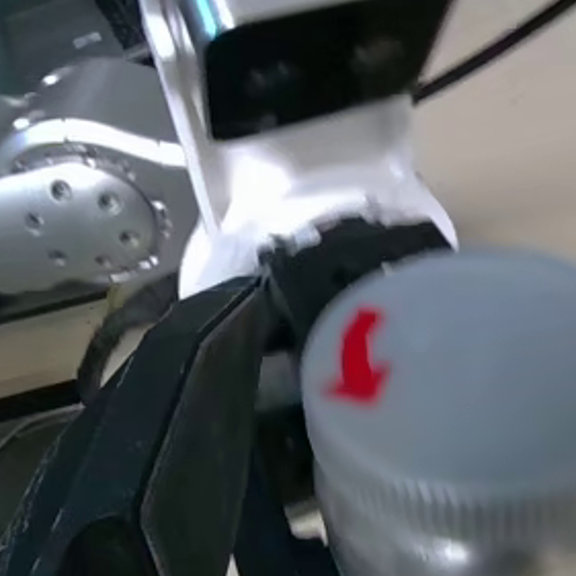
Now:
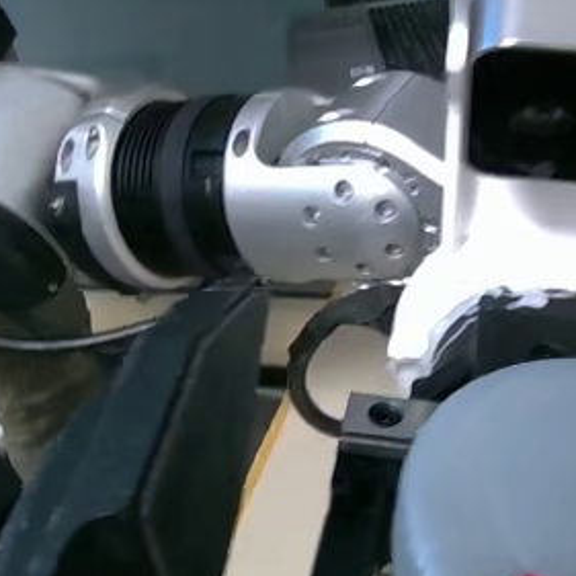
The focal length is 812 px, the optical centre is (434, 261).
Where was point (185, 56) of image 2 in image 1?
out of view
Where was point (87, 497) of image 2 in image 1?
on the gripper
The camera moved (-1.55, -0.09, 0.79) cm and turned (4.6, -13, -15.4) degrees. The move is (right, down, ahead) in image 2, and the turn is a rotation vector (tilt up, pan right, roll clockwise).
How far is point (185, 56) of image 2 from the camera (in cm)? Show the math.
Same point in image 1: out of view, so can't triangulate
Depth by eye ≈ 114.4 cm
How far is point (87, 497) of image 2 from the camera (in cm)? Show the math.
Same point in image 1: it moves with the camera, so can't triangulate
Depth by eye ≈ 7.7 cm
